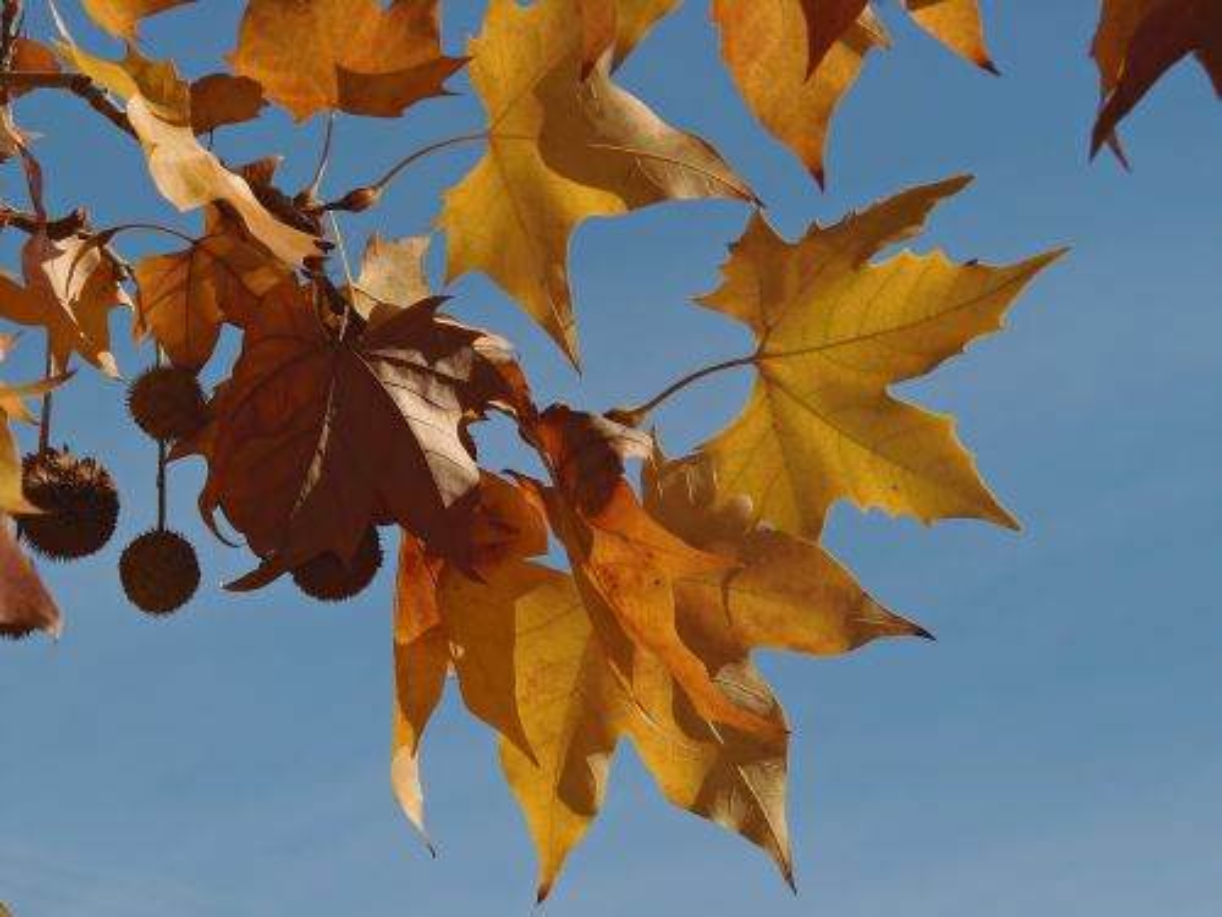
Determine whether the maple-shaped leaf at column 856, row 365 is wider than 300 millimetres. No.
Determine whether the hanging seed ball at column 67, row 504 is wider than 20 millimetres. Yes.
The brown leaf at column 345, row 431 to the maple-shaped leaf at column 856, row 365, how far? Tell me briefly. Roughly 206 millimetres.
